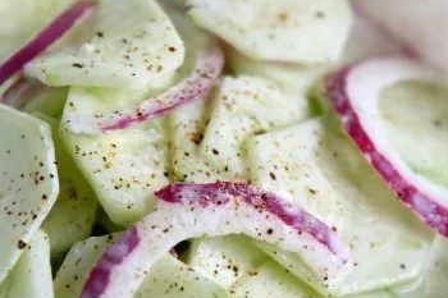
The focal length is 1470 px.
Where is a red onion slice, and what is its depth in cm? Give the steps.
Position in the image: (374, 141)
Endpoints: (350, 65), (447, 237)
Apparent size = √((447 - 350)² + (237 - 65)²) = 197 px
Actual size ≈ 4.2 cm
Distance from the camera = focal length × actual size / apparent size = 1470 × 4.2 / 197 = 31.3 cm
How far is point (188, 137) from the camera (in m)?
0.305
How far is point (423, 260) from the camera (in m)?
0.305
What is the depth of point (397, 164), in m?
0.308
